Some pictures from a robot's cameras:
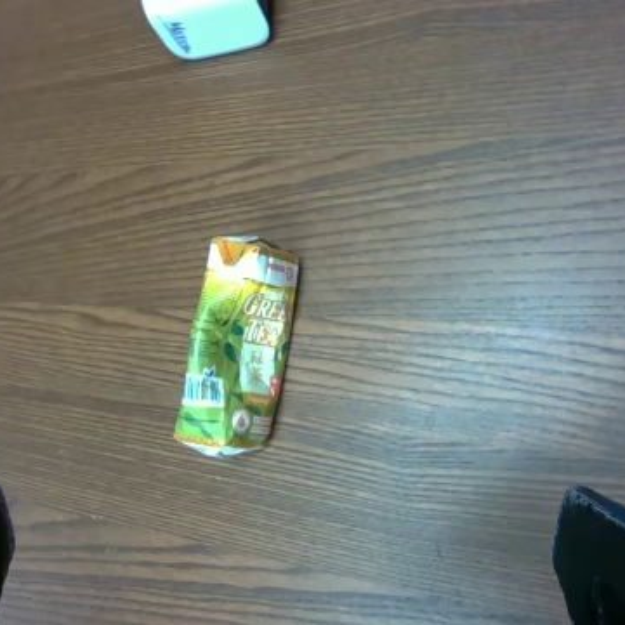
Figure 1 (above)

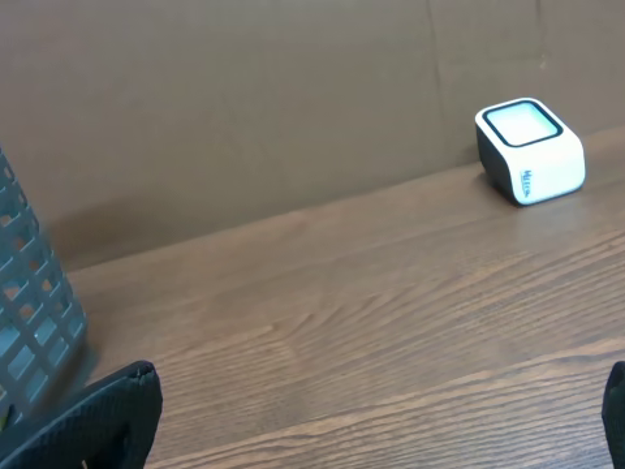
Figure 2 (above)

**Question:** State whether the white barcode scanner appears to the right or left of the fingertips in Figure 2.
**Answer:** right

